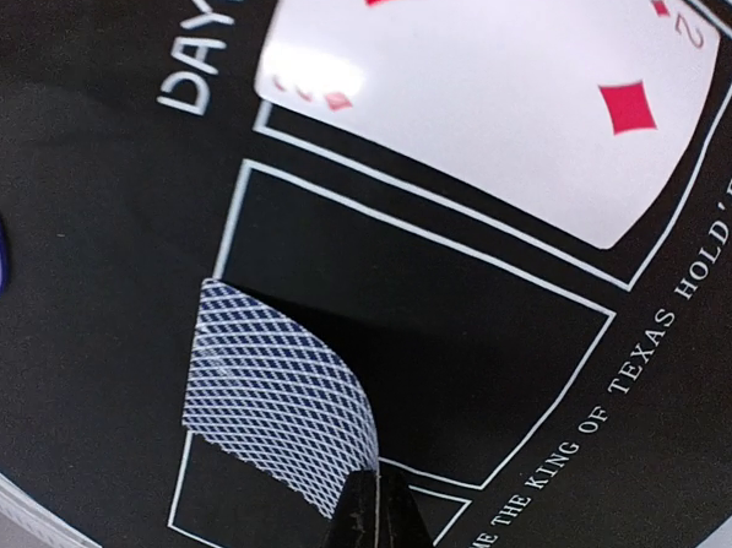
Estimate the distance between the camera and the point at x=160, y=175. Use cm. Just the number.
8.6

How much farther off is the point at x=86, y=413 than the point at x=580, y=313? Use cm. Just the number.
3.3

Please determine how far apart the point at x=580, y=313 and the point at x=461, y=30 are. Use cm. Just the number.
6.9

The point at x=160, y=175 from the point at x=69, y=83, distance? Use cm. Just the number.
3.6

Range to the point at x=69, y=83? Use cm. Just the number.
7.7

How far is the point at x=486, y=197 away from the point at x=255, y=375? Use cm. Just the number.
7.2

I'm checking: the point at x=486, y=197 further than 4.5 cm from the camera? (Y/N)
Y

